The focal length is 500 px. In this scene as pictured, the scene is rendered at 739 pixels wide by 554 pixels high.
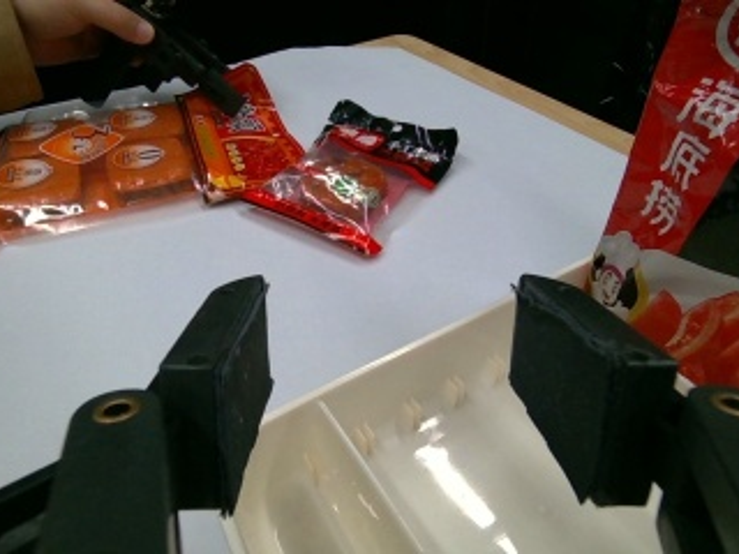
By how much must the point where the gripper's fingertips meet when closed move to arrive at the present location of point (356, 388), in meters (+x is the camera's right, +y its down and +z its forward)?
(-0.009, 0.038, 0.087)

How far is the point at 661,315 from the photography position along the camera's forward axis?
0.681 ft

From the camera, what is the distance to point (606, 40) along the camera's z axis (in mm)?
1442

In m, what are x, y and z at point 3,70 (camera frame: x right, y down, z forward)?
(-0.289, -0.163, 0.381)

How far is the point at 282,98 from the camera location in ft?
1.631

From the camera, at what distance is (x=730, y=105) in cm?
17.1

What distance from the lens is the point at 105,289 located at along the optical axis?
29.9cm

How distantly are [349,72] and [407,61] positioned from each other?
0.246 feet

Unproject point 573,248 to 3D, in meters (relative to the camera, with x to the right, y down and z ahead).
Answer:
(0.135, -0.019, 0.338)

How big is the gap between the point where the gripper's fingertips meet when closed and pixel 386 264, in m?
0.211

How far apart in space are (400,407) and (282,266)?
13.3 cm

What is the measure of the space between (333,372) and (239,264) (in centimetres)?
10.5

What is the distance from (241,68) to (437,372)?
1.294 ft

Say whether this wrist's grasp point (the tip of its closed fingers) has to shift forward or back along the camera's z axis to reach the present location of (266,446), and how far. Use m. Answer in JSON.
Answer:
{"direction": "forward", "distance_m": 0.071}

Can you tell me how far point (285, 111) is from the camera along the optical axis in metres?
0.476

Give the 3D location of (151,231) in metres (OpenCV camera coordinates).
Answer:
(-0.151, -0.031, 0.340)

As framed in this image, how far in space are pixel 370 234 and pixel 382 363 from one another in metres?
0.147

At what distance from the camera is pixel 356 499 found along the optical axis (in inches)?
7.71

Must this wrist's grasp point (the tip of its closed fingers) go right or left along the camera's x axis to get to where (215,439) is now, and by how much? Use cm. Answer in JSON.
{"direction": "left", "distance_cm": 2.6}

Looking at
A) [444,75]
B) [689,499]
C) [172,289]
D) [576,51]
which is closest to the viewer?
[689,499]

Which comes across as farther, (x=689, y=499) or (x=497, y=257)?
(x=497, y=257)

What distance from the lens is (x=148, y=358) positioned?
0.866 feet

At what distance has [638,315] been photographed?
0.217 meters

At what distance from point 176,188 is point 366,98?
0.737ft

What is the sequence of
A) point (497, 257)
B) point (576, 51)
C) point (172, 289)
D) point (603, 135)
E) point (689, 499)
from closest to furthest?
point (689, 499) < point (172, 289) < point (497, 257) < point (603, 135) < point (576, 51)

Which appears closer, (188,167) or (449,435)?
(449,435)

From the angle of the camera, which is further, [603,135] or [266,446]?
[603,135]
